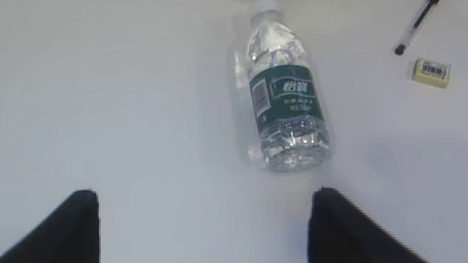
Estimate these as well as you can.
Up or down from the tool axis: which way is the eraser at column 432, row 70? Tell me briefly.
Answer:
Move the gripper down.
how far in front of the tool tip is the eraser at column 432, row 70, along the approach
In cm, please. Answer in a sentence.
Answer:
For the fingertips to be even with the eraser at column 432, row 70, the arm must advance 37.2 cm.
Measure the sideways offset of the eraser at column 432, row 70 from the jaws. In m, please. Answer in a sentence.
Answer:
I need to move sideways to line up with the eraser at column 432, row 70, and the move is 0.234 m to the right.
